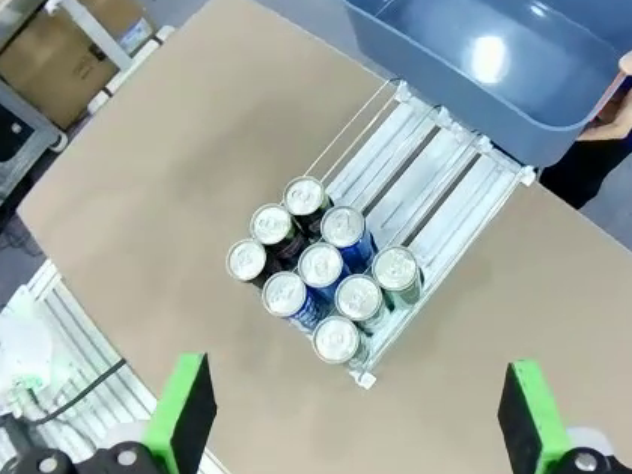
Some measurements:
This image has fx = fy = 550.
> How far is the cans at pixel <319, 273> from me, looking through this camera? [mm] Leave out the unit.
611
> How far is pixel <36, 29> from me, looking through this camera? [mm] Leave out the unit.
1811
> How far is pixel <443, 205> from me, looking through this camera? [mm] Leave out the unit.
742
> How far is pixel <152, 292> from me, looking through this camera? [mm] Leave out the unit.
812
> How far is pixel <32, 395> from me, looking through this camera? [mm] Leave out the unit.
910
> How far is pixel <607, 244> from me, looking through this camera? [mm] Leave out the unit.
676
